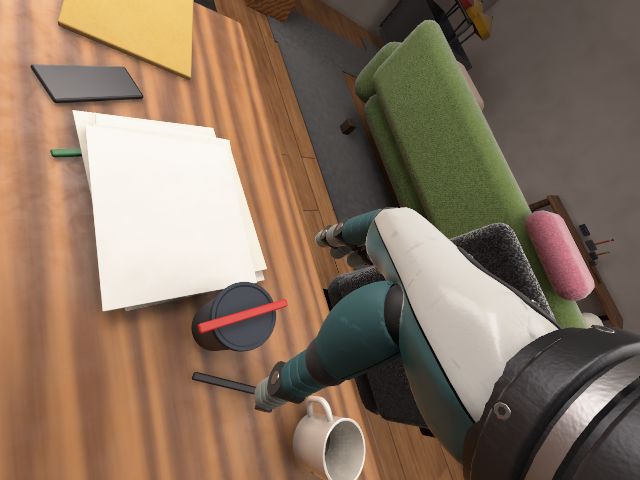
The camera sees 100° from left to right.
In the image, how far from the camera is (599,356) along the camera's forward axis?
0.052 metres

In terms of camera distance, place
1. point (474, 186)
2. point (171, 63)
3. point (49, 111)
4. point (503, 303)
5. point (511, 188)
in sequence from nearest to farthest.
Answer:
point (503, 303)
point (49, 111)
point (171, 63)
point (511, 188)
point (474, 186)

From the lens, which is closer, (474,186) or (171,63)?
(171,63)

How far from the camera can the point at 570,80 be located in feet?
10.599

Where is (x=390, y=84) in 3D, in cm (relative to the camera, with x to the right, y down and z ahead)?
(46.4, -102.2, 177.1)

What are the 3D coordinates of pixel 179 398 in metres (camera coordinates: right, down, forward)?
(-0.211, 0.238, 0.404)

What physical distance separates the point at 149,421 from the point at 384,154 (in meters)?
1.993

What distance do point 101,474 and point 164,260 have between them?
27.6 cm

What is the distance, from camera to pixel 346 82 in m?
2.672

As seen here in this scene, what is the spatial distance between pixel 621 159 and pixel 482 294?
4501 mm

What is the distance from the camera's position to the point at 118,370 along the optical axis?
0.374 metres

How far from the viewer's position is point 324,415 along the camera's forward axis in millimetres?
481

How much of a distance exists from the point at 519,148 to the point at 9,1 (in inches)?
182.62

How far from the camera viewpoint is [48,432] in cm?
31.9

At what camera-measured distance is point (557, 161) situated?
3390mm

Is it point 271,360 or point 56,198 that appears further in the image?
point 271,360

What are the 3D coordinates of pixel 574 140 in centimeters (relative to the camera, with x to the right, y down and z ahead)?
(307.8, -120.3, 325.6)

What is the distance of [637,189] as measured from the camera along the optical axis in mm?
2928

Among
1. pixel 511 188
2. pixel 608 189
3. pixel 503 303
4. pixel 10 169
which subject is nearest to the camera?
pixel 503 303

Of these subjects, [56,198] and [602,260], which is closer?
[56,198]

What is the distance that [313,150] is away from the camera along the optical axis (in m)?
1.999

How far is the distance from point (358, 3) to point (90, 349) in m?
4.082

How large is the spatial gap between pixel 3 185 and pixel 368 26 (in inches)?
165.88
